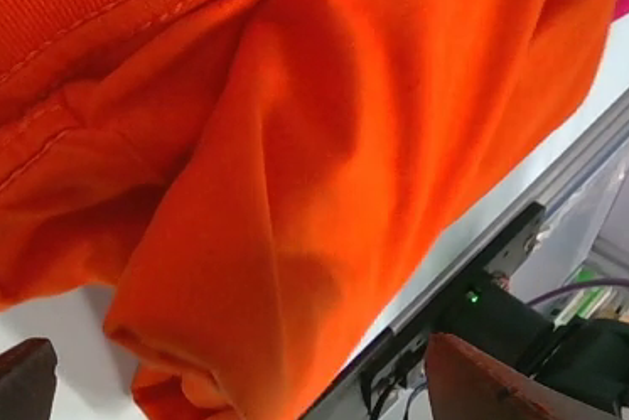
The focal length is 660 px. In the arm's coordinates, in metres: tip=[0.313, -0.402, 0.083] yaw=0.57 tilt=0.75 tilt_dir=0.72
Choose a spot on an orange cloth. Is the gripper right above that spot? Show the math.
Orange cloth: pixel (223, 96)
Going straight down, the gripper lands at: (226, 333)
Offset right in the image ≈ 0.024 m
Offset up in the image ≈ 0.041 m
Image right, in the arm's axes = (cos(yaw), sin(yaw)) = (cos(0.57), sin(0.57)) = (0.842, 0.540)
Image up, in the arm's axes = (-sin(yaw), cos(yaw)) = (-0.540, 0.842)
Move = offset right · image right + offset up · image up = 0.024 · (0.842, 0.540) + 0.041 · (-0.540, 0.842) = (-0.002, 0.047) m
Target = tip + move = (0.313, -0.402) + (-0.002, 0.047) = (0.311, -0.355) m
Length of the move = √((-0.002)² + 0.047²) = 0.047 m
Lined up (within 0.02 m)? 0.047 ≥ 0.02, so no
